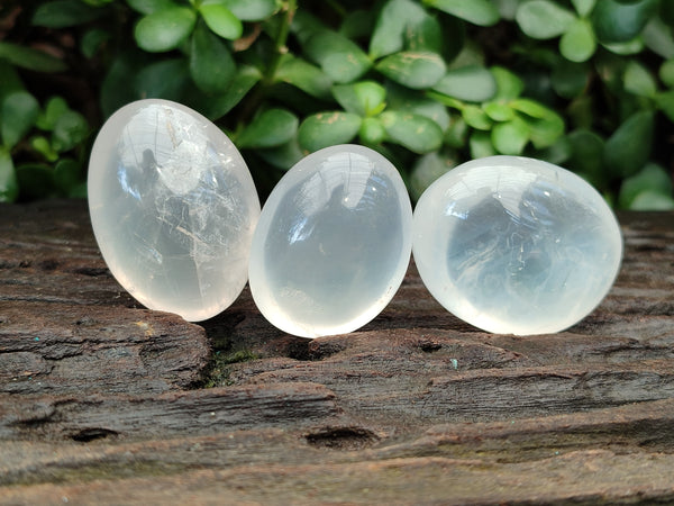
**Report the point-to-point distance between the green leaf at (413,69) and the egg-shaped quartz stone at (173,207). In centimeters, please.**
roughly 10.8 cm

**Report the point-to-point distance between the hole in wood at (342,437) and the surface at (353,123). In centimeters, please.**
roughly 12.5 cm

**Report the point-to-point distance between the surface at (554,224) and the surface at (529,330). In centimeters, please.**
roughly 3.2 cm

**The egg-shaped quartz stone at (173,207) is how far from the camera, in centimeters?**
28.2 cm from the camera.

